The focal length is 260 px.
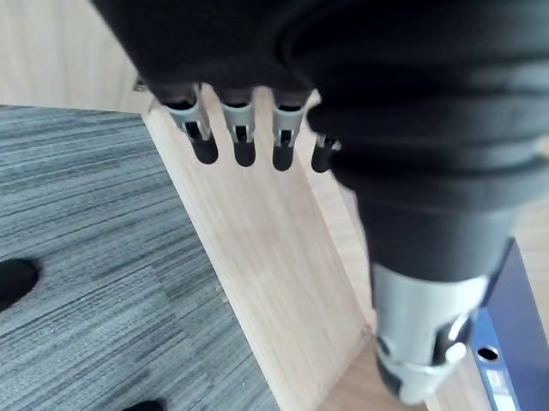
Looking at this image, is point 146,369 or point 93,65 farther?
point 146,369

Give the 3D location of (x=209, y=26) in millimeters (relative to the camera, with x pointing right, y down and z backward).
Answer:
(-14, -36, -50)

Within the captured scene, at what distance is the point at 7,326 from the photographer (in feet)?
1.333

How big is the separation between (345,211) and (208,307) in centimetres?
41.2

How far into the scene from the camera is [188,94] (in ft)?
0.327

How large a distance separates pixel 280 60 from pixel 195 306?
0.608 meters

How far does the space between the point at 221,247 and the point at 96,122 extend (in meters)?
0.361

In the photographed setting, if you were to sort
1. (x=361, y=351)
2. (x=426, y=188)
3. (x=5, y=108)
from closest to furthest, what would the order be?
(x=426, y=188), (x=5, y=108), (x=361, y=351)

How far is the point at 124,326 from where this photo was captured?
499mm

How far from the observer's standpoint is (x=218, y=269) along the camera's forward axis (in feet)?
1.949

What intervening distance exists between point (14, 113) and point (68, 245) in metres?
0.253

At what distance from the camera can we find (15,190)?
44.0 cm

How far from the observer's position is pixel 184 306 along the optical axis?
56.8 centimetres

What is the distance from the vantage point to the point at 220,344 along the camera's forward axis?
0.599 meters

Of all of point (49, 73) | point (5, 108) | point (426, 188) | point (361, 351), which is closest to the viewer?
point (426, 188)

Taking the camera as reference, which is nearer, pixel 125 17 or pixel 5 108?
pixel 125 17

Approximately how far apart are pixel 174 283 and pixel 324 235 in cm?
41.1

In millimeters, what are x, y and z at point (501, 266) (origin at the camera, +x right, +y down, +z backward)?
(328, 81, -383)

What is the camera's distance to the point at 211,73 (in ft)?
0.213

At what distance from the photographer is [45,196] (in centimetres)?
46.3

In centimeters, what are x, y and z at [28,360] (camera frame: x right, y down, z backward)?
(-41.0, 24.3, -41.4)

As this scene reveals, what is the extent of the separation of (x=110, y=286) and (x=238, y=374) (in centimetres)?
35.1
